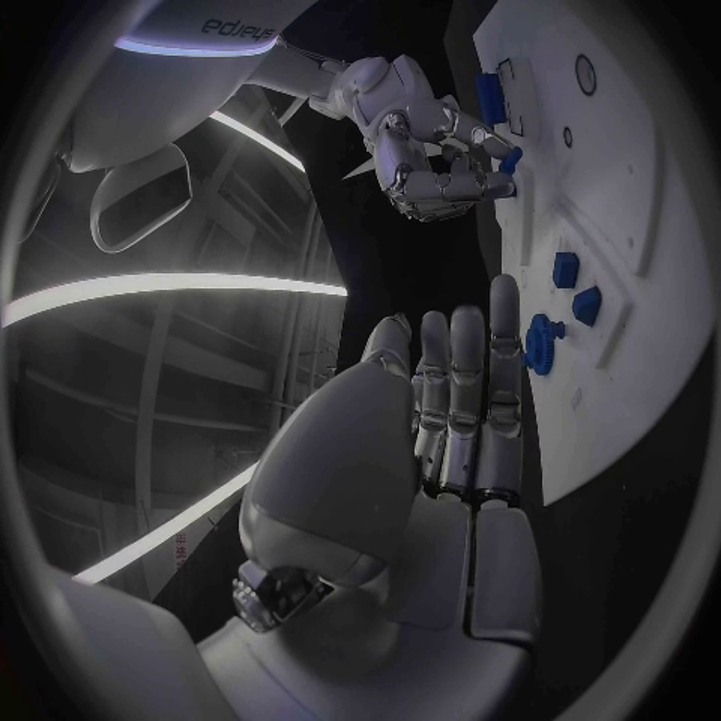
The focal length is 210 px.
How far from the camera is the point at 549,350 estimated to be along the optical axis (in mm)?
184

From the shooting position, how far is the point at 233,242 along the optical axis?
216.4cm

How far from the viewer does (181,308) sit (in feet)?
5.47

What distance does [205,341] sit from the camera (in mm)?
1985

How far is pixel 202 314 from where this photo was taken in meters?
1.91

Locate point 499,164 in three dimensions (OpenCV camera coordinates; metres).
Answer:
(0.208, -0.243, 0.217)

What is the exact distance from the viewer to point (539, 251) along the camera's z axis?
0.18 m

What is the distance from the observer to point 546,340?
18.6 centimetres

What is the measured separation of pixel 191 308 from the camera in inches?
70.32

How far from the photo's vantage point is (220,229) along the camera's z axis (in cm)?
193.7
